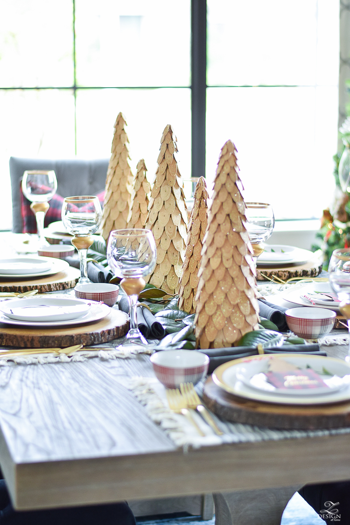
<question>Can you tell me whether the glittered tree cone at x=226, y=265 or the white dinner plate at x=263, y=385 is the bigger object?</question>
<answer>glittered tree cone</answer>
<question>How wide is the wine glass at x=132, y=271 from the gripper's point of view? I need it in meters. Number only.</question>
<answer>0.08</answer>
<question>Looking at this photo, what's the depth of the white dinner plate at x=263, y=385? I need it in meters. Number only.</question>
<answer>1.46</answer>
<question>Whats the length of the wine glass at x=132, y=271
I need it in meters. Number only.</question>
<answer>0.24</answer>
